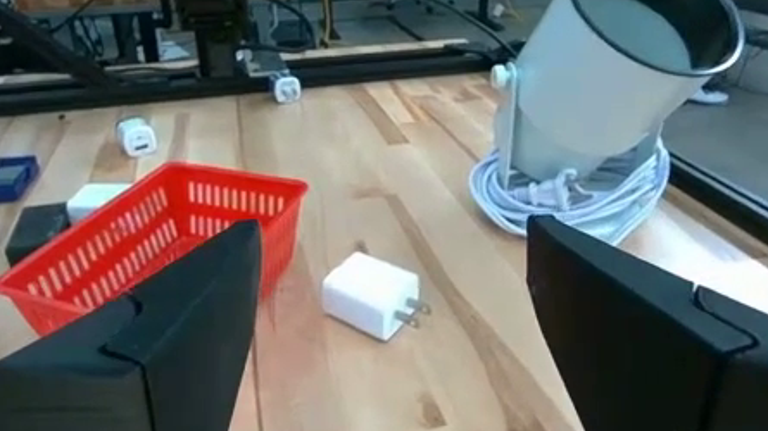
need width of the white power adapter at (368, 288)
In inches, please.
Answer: 1.6 inches
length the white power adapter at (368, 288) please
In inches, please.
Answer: 2.3 inches
